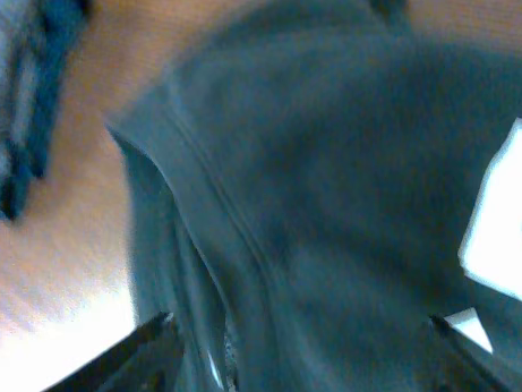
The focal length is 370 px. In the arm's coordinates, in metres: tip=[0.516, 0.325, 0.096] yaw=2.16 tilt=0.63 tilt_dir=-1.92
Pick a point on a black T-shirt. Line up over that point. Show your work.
Black T-shirt: at (289, 99)
Going straight down, the gripper lands at: (341, 303)
Error right in the image ≈ -0.018 m
Error up in the image ≈ 0.074 m
Image right, in the arm's axes = (cos(yaw), sin(yaw)) = (cos(2.16), sin(2.16)) = (-0.556, 0.831)
Image up, in the arm's axes = (-sin(yaw), cos(yaw)) = (-0.831, -0.556)
Move = error right × image right + error up × image up = -0.018 × (-0.556, 0.831) + 0.074 × (-0.831, -0.556) = (-0.051, -0.056) m
New position = tip + move = (0.516, 0.325) + (-0.051, -0.056) = (0.465, 0.269) m
Length of the move = √((-0.051)² + (-0.056)²) = 0.076 m
Lined up before the move (within 0.02 m)? 0.076 ≥ 0.02, so no
